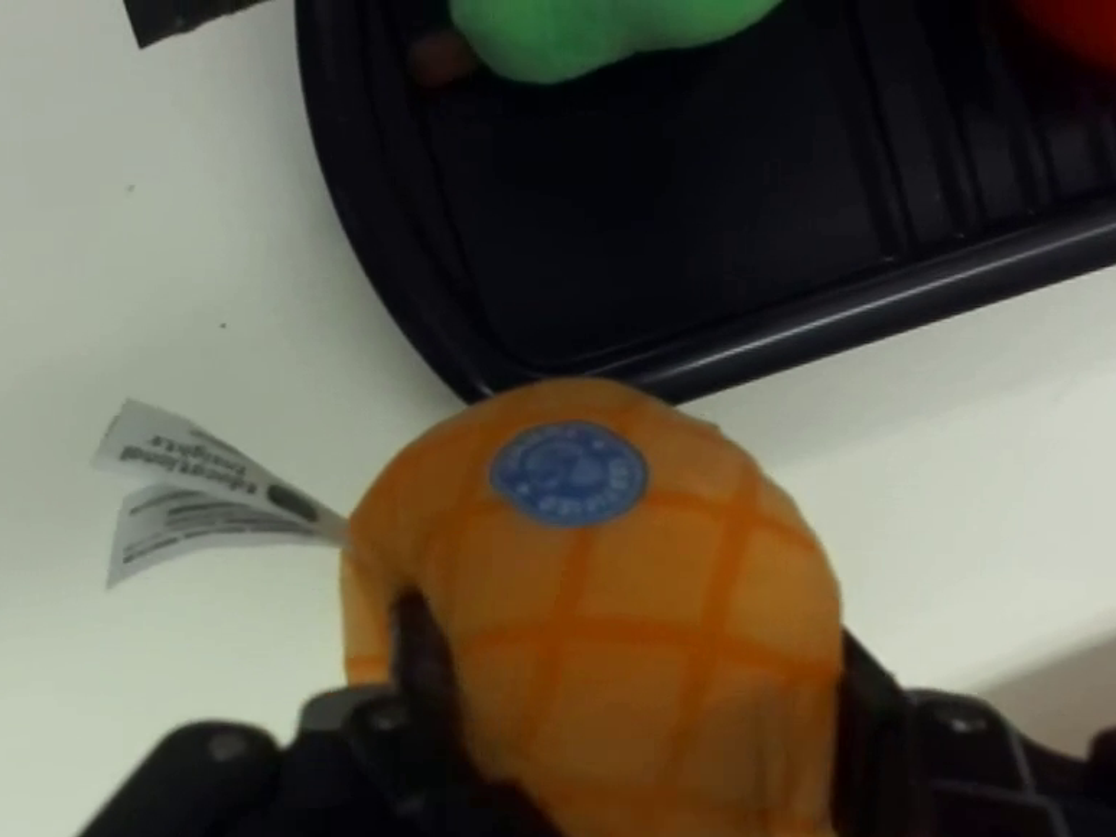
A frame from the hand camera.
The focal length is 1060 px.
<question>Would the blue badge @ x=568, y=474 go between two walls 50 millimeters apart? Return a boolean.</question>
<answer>True</answer>
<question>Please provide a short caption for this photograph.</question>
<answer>A robotic gripper holds a plush toy above a white surface beside a dark tray.</answer>
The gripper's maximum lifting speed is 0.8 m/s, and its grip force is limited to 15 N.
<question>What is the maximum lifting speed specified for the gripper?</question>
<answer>The maximum lifting speed is 0.8 m/s.</answer>
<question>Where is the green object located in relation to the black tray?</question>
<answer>The green object is on the black tray.</answer>
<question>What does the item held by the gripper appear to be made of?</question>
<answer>Soft fabric, like a plush toy</answer>
